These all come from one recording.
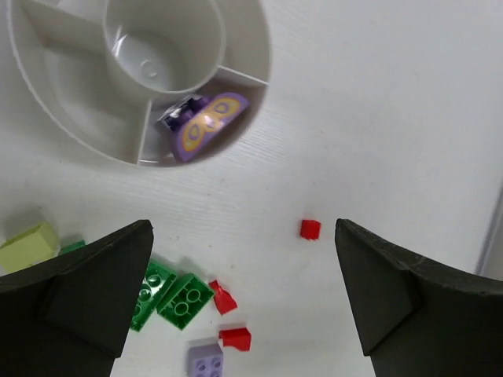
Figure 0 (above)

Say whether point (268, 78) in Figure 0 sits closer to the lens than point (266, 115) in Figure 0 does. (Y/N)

Y

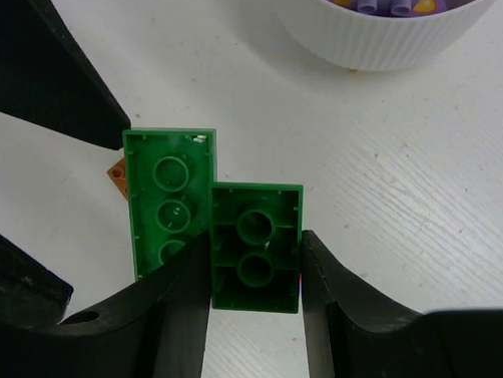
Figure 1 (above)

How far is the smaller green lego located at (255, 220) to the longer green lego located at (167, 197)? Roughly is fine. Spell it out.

three centimetres

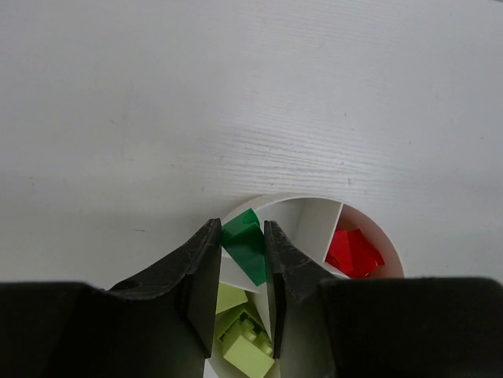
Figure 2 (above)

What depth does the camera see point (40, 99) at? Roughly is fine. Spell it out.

twenty-six centimetres

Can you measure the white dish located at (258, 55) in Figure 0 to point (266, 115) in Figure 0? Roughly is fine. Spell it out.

ten centimetres

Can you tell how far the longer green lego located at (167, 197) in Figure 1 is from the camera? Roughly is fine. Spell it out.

fifteen centimetres

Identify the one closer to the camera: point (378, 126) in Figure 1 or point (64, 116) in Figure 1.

point (64, 116) in Figure 1

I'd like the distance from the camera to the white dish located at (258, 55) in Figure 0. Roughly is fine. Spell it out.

twenty-two centimetres

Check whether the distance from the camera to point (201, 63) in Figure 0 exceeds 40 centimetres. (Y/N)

N

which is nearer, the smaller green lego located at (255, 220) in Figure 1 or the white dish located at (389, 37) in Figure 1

the smaller green lego

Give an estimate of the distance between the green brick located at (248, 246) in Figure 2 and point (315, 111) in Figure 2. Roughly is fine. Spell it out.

nineteen centimetres

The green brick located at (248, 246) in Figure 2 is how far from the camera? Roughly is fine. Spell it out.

fifteen centimetres

